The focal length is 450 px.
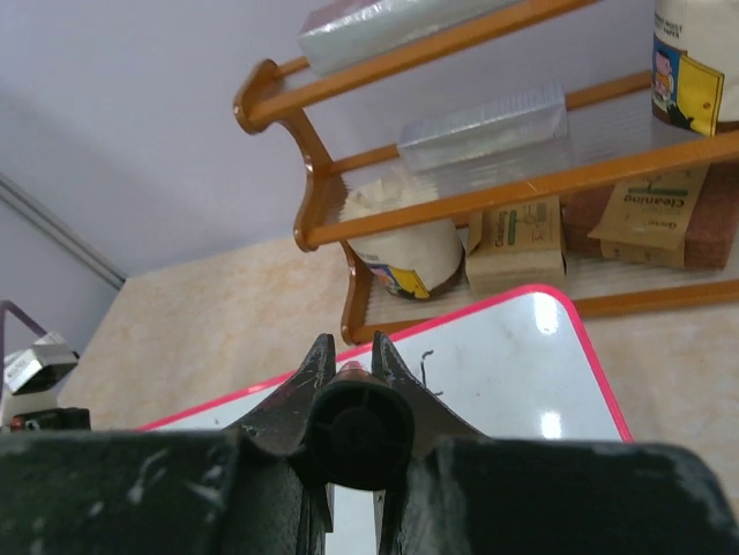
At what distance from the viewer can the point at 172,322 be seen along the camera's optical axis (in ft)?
2.651

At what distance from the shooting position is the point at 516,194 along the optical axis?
0.415m

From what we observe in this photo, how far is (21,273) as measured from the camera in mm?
842

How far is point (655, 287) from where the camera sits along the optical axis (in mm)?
463

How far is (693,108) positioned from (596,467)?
42.8 centimetres

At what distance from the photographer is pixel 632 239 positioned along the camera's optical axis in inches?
16.88

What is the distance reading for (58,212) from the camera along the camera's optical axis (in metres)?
0.880

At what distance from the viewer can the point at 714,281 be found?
43.8 centimetres

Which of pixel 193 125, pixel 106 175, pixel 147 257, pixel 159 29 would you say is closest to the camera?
pixel 159 29

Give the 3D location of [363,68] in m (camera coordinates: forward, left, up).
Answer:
(0.392, 0.006, 0.185)

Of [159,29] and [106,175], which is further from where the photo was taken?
[106,175]

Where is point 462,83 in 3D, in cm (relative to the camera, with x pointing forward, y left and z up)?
(57.8, -11.9, 25.3)

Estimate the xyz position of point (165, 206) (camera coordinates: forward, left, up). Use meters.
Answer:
(0.828, 0.375, 0.137)

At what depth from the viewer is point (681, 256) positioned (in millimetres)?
430

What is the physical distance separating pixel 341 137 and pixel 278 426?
63.7cm

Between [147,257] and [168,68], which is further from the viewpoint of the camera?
[147,257]

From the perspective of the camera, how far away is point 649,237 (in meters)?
0.424

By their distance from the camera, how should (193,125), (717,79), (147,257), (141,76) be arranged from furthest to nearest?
(147,257) > (193,125) > (141,76) > (717,79)

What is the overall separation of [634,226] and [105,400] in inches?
31.55

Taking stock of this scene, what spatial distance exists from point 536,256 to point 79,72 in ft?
2.211

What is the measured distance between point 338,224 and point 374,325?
0.150 metres

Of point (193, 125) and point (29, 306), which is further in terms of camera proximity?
point (29, 306)

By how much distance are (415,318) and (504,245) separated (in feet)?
0.483
